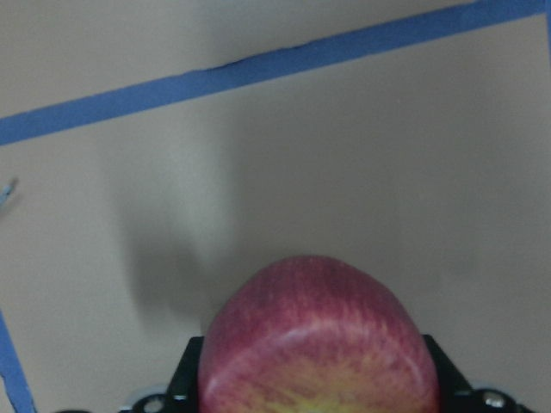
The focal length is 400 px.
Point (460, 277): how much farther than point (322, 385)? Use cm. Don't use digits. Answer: Five centimetres.
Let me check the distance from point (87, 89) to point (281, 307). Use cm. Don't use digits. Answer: Eleven centimetres.
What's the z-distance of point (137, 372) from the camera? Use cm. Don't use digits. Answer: Seventeen centimetres.
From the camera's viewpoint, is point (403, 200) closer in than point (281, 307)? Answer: No.
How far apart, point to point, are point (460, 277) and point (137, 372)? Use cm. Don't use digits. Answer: Fourteen centimetres.
